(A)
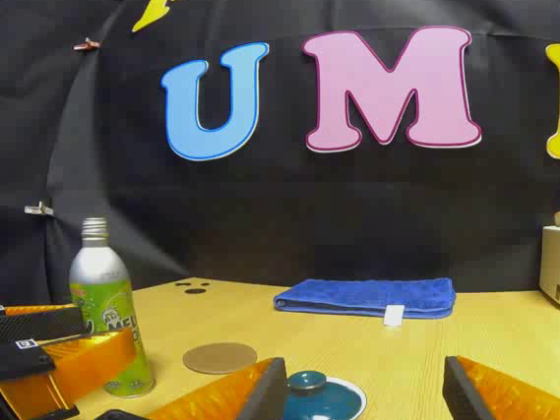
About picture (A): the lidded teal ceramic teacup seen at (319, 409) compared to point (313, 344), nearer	the lidded teal ceramic teacup seen at (319, 409)
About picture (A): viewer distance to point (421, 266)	24.9 inches
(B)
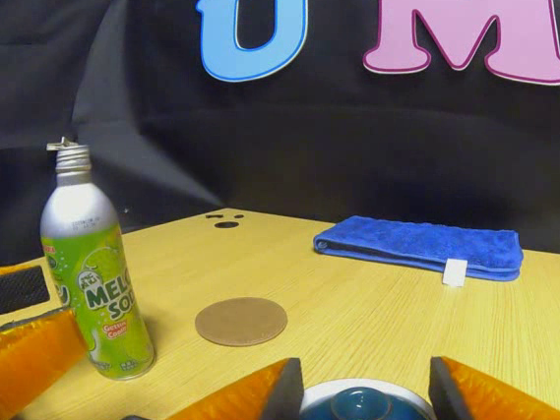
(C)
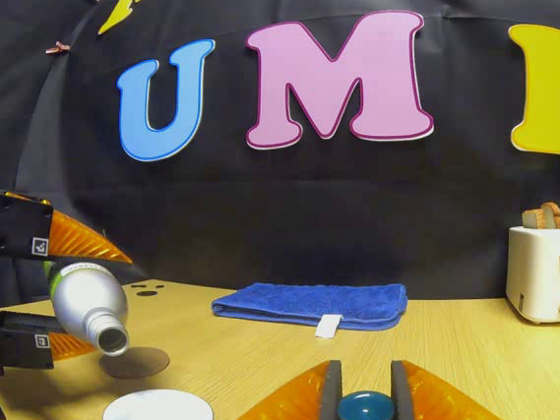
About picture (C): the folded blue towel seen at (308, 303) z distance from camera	22.2 inches
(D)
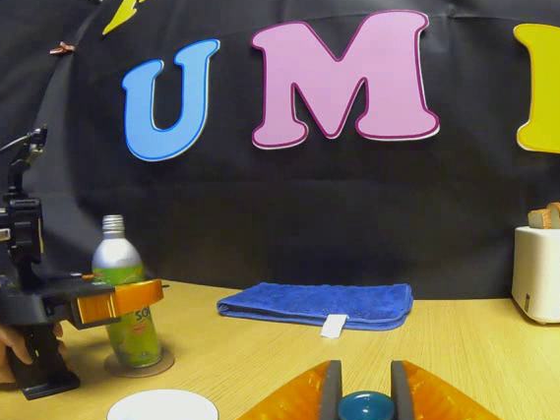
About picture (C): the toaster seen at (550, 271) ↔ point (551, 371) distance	6.7 inches
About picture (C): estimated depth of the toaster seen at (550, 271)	11.9 inches
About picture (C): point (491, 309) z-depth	17.6 inches
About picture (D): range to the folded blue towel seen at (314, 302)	22.3 inches
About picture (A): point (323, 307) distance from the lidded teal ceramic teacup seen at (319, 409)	16.3 inches
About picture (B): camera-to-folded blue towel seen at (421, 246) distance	19.0 inches
